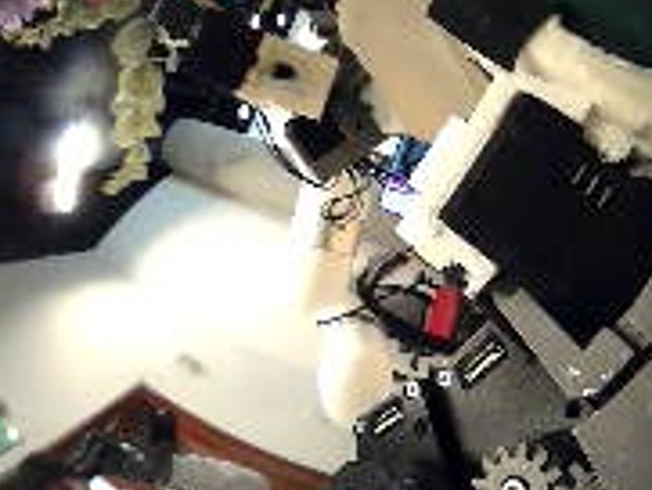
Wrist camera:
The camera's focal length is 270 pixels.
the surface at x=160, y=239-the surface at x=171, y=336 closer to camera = the surface at x=171, y=336
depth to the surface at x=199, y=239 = 222 cm
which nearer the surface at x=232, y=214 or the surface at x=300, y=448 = the surface at x=300, y=448
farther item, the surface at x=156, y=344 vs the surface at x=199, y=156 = the surface at x=199, y=156
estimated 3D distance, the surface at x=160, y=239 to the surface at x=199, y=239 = 34 cm
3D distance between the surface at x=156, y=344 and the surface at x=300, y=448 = 103 cm
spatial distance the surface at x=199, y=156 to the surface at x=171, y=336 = 167 cm
